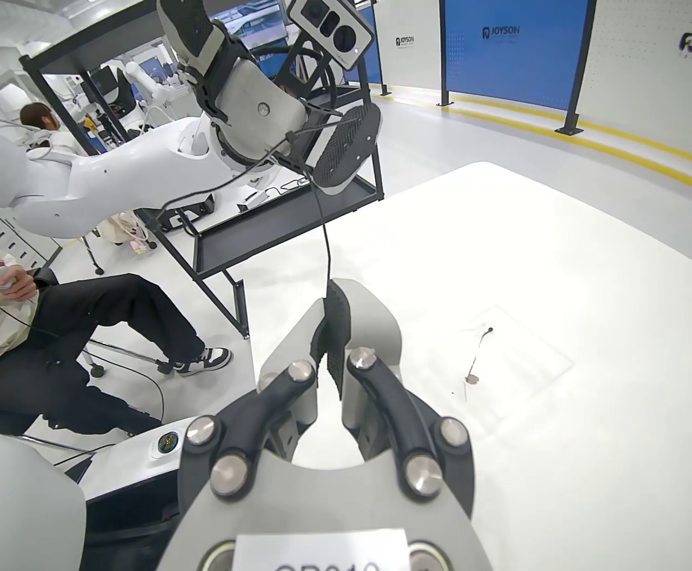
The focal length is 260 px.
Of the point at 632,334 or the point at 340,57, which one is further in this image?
the point at 632,334

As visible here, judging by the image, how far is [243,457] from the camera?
0.203 feet

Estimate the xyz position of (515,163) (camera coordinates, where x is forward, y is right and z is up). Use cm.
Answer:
(131.1, 87.2, 54.8)

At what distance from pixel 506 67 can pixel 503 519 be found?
1910mm

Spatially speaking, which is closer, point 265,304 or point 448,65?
point 265,304

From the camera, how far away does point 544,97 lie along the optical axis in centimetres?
129.7

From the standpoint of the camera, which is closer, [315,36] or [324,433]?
[315,36]

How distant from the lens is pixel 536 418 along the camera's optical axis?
9.55 inches

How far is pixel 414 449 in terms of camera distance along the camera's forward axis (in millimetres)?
62

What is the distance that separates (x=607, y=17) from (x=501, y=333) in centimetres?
148.8

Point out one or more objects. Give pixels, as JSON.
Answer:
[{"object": "zip tie", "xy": [326, 244]}]

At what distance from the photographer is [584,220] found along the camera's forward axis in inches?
15.16

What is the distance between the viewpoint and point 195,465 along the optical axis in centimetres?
6.3

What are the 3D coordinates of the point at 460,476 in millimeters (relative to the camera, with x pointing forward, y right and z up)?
(61, 28, -48)

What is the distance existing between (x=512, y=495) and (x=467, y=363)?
120 millimetres

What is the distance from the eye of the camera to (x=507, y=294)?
0.34m

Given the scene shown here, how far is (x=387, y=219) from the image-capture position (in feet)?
1.62

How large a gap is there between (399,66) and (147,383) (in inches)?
95.30
